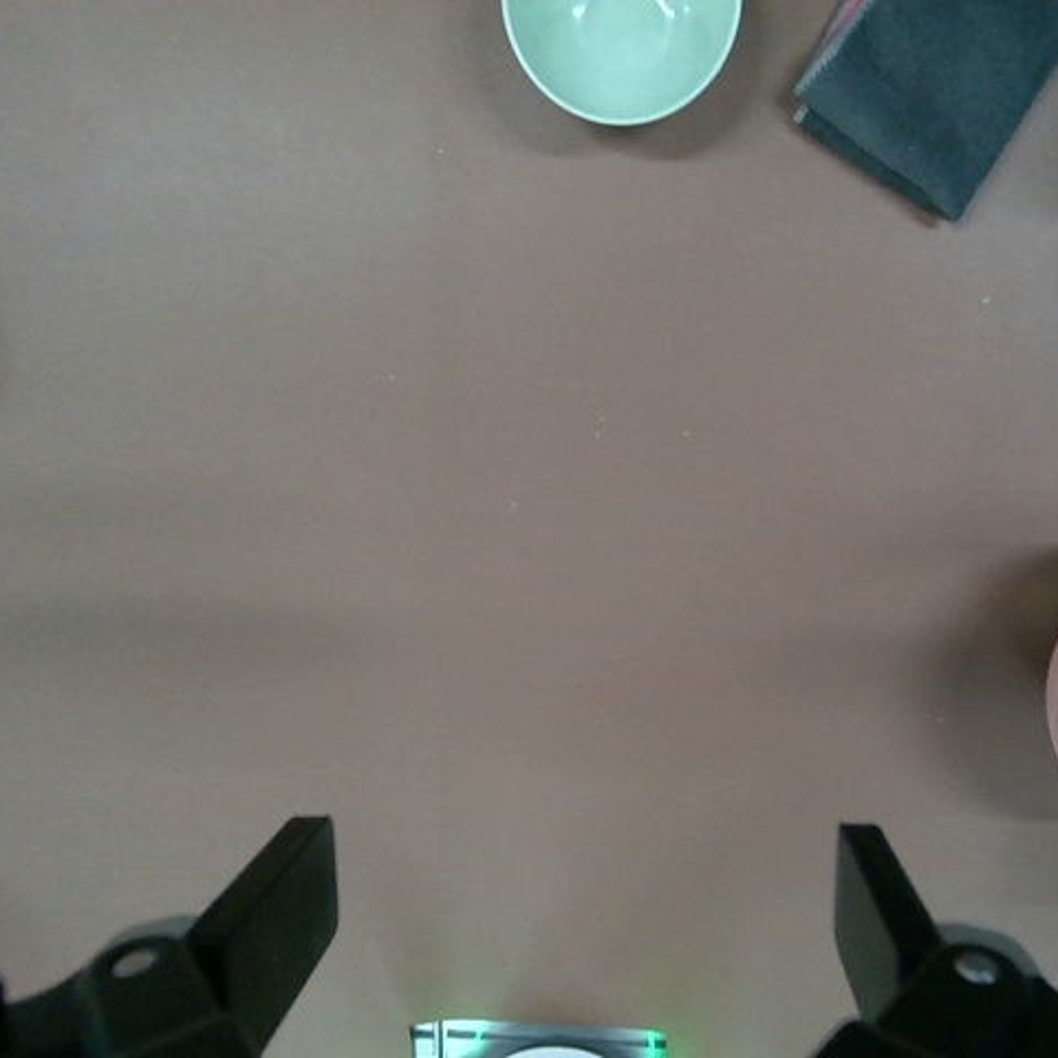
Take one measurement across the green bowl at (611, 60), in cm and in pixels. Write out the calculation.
Physical span ≈ 10.7 cm
Opposite edges: (521, 62), (724, 62)
Apparent span = 724 - 521 = 203 px
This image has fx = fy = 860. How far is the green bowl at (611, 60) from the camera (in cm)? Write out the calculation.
Distance from the camera = focal length · physical span / apparent span = 860 · 10.7 / 203 = 45.3 cm
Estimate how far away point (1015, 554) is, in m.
0.553
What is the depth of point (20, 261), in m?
0.512
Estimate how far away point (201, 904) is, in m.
0.627
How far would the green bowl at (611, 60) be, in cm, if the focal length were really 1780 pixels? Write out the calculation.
Distance from the camera = focal length · physical span / apparent span = 1780 · 10.7 / 203 = 93.8 cm
